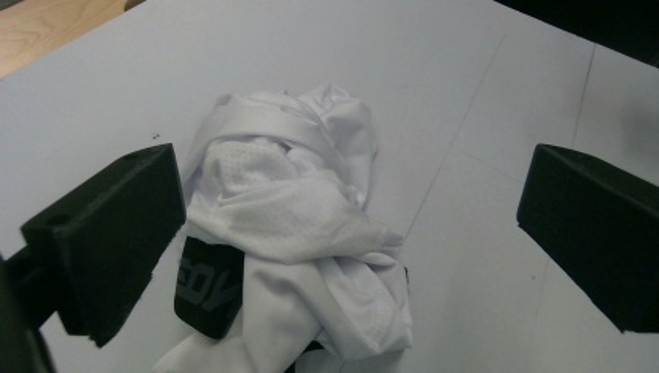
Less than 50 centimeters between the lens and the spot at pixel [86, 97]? Yes
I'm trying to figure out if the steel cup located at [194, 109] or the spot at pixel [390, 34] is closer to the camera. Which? Steel cup not visible
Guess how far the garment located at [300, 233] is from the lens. 12.5 centimeters
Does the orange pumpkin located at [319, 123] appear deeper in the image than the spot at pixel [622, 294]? No orange pumpkin in view
